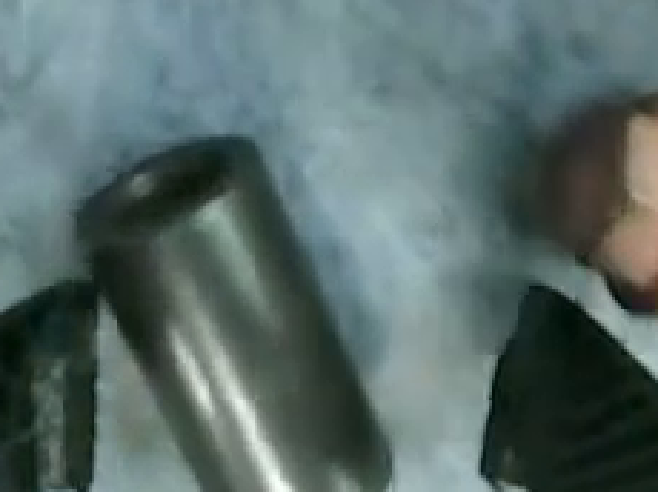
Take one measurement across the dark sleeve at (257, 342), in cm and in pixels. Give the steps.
True size: about 1.7 cm
Opposite edges: (153, 389), (330, 310)
Apparent size = sqrt((330 - 153)^2 + (389 - 310)^2) = 194 px
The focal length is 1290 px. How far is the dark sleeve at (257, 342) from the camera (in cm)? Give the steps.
Distance from the camera = focal length * true size / apparent size = 1290 * 1.7 / 194 = 11.3 cm
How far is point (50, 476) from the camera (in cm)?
10.6
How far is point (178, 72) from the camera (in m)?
0.115
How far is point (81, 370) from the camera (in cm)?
11.1
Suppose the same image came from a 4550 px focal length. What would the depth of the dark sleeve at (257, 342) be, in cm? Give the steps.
Distance from the camera = focal length * true size / apparent size = 4550 * 1.7 / 194 = 39.9 cm
